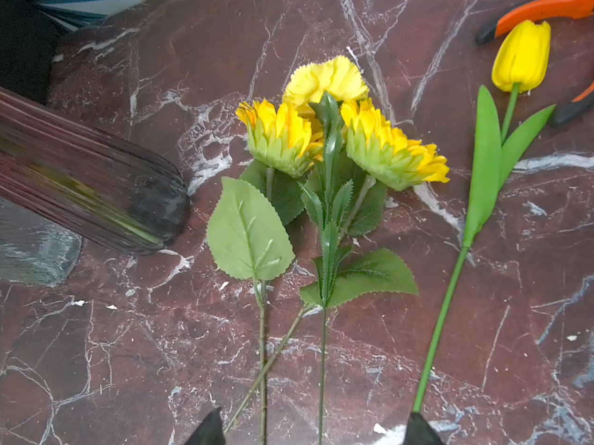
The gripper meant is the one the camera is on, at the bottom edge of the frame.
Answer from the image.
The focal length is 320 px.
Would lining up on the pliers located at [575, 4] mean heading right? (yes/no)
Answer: Yes
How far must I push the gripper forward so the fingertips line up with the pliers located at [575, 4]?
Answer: That'd be 24.0 cm.
